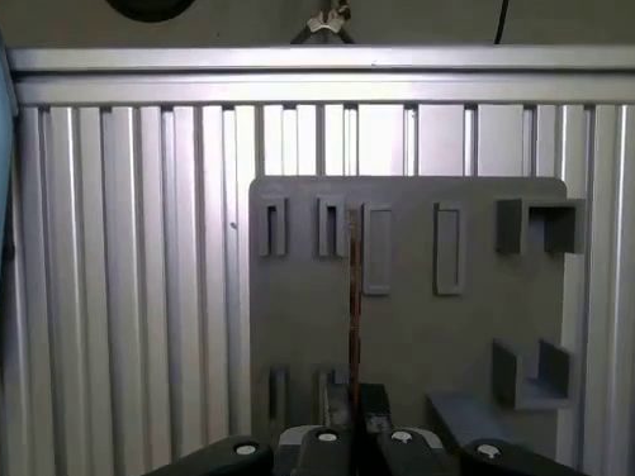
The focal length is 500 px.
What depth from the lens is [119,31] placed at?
1118mm

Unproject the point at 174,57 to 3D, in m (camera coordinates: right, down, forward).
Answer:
(-0.092, -0.115, 0.320)

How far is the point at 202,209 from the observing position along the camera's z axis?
1.077 feet

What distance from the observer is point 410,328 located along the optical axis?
32.7cm

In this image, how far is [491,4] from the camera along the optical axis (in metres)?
1.130

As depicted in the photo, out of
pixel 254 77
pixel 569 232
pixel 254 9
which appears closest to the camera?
pixel 569 232

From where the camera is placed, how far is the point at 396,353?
0.328 metres

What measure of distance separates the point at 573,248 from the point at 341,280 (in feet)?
0.457

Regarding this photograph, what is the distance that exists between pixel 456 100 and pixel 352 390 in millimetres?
236

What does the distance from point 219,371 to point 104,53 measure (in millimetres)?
219

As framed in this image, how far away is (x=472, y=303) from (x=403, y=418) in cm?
8.9

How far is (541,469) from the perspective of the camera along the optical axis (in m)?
0.096

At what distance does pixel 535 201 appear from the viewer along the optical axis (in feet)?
0.945

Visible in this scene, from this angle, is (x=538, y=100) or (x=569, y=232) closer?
(x=569, y=232)

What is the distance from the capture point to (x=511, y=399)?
0.301 meters

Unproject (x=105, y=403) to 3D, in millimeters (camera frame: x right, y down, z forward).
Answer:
(-142, 111, 331)

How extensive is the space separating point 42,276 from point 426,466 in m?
0.305

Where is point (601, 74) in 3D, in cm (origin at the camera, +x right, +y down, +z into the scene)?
(18.7, -10.8, 33.0)

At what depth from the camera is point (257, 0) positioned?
1.113 metres

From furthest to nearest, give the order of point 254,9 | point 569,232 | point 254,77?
point 254,9, point 254,77, point 569,232

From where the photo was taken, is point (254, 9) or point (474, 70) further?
point (254, 9)

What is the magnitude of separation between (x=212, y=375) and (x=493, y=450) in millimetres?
255
